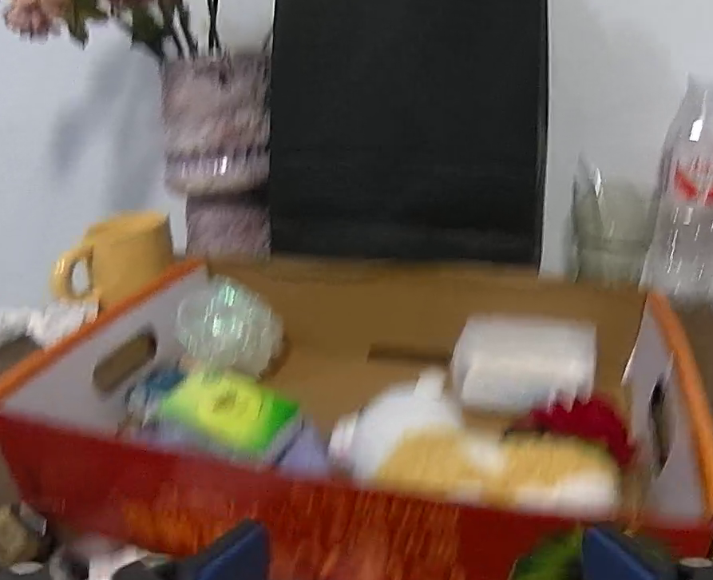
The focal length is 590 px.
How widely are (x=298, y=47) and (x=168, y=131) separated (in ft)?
0.551

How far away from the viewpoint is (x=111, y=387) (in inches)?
13.62

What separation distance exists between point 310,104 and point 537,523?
0.452 metres

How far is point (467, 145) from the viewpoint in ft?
1.603

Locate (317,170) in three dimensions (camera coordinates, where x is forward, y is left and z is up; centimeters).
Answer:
(55.1, 3.8, 11.2)

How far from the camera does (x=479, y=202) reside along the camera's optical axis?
0.499 metres

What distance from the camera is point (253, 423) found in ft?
0.977

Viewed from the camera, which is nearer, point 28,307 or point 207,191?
point 207,191

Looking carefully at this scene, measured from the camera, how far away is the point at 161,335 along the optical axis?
398 mm

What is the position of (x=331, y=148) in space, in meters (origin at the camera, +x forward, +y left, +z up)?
(0.539, 0.025, 0.131)

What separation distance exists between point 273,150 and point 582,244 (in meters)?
0.307

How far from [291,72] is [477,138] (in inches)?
7.28

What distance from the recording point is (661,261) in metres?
0.517

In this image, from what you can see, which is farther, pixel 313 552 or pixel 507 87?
pixel 507 87

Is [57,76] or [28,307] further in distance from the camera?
[28,307]

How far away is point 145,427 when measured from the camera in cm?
31.4

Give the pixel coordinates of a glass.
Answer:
(611, 220)

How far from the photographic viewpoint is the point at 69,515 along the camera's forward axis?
257 millimetres
